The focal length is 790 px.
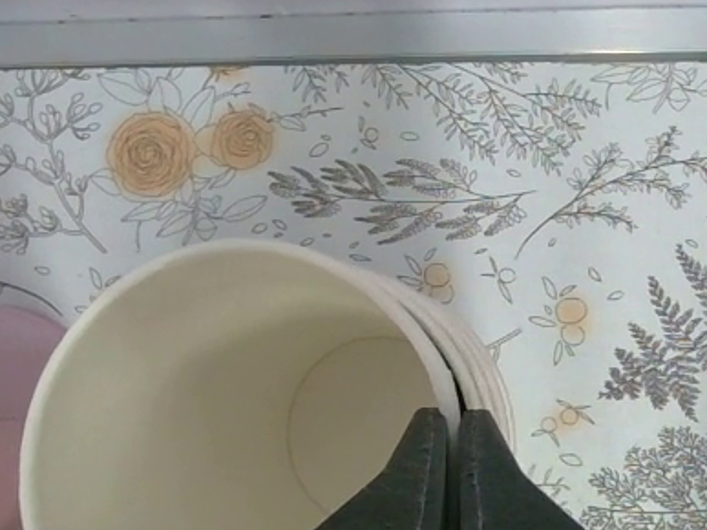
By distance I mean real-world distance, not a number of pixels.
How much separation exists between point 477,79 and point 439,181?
48 millimetres

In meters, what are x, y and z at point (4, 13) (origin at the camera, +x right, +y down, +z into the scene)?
(-0.153, -0.111, 0.385)

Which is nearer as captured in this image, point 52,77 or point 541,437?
point 541,437

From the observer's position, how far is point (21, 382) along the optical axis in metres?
0.297

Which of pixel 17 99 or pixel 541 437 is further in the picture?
pixel 17 99

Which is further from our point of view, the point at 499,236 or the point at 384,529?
the point at 499,236

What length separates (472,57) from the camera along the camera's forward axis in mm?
343

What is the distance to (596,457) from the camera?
30.5 centimetres

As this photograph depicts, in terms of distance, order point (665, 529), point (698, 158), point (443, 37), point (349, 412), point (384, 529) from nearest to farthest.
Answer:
1. point (384, 529)
2. point (349, 412)
3. point (665, 529)
4. point (698, 158)
5. point (443, 37)

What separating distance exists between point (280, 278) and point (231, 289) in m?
0.010

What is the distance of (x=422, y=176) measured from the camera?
338 millimetres

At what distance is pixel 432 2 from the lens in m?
0.344

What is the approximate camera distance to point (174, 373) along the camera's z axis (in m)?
0.174

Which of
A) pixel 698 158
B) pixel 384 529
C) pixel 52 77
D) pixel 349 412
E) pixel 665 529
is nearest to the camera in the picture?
pixel 384 529

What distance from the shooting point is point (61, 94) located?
37.6 cm

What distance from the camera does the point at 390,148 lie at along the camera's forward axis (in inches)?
13.48

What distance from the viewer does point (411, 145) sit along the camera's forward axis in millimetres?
341

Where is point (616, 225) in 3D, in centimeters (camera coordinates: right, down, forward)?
(11.0, -1.7, 31.8)

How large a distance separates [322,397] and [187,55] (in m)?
0.213

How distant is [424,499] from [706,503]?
24.7cm

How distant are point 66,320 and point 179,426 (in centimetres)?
19.8

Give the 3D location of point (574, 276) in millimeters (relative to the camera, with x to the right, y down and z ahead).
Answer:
(92, 5, 318)

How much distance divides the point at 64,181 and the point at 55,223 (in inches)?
0.75
